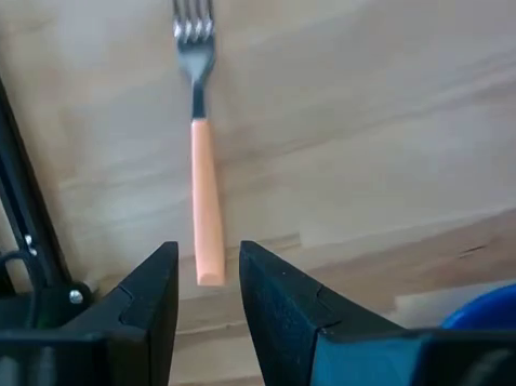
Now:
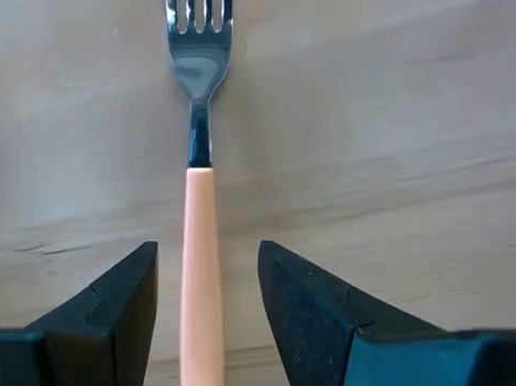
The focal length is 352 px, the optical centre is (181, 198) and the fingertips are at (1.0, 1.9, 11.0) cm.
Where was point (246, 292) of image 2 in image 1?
[237, 202]
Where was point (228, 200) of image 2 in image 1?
[223, 143]
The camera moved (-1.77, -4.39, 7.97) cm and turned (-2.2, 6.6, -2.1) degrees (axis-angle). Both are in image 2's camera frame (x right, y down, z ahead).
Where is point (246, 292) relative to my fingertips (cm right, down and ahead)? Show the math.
In image 1: (237, 202)
Lens distortion: small
Without the rotation = (237, 202) rotated by (2.2, -6.6, 2.1) degrees = (196, 190)
Parallax in y = 190 - 292 = -102 px
Pixels from centre = 190 - 198 = -8 px
Depth = (focal length * move down - pixels from centre * move ahead) / parallax = (352 * (-4.39) - (-8) * 7.97) / (-102) = (-1545.28 - (-63.76)) / (-102) = -1481.52 / (-102) = 14.5 cm
Right of the camera = (x - centre x) * depth / focal length = (246 - 181) * 14.5 / 352 = 2.7 cm
Down from the camera = (y - centre y) * depth / focal length = (292 - 198) * 14.5 / 352 = 3.9 cm
Offset = (right, down, depth) - fingertips = (2.7, 3.9, 14.5) - (1.0, 1.9, 11.0) = (1.7, 2.0, 3.5) cm
Between the fingers? no
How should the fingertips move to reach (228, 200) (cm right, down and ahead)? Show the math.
In image 1: (223, 143)
Lens distortion: small
Without the rotation = (223, 143) rotated by (2.2, -6.6, 2.1) degrees = (185, 130)
Parallax in y = 130 - 200 = -70 px
Pixels from centre = 130 - 198 = -68 px
Depth = (focal length * move down - pixels from centre * move ahead) / parallax = (352 * (-4.39) - (-68) * 7.97) / (-70) = (-1545.28 - (-541.96)) / (-70) = -1003.32 / (-70) = 14.3 cm
Right of the camera = (x - centre x) * depth / focal length = (228 - 181) * 14.3 / 352 = 1.9 cm
Down from the camera = (y - centre y) * depth / focal length = (200 - 198) * 14.3 / 352 = 0.1 cm
Offset = (right, down, depth) - fingertips = (1.9, 0.1, 14.3) - (1.0, 1.9, 11.0) = (0.9, -1.8, 3.3) cm
Between the fingers? no
